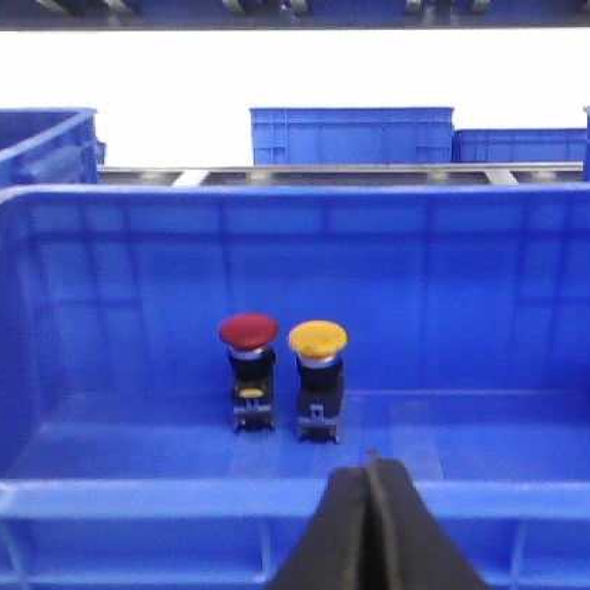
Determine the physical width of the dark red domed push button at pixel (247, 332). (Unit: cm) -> 3.7 cm
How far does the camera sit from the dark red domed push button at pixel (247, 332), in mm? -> 439 mm
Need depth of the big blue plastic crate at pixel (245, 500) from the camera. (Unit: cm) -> 17.9 cm
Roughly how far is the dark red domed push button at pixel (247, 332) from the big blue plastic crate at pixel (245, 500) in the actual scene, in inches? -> 10.5 in
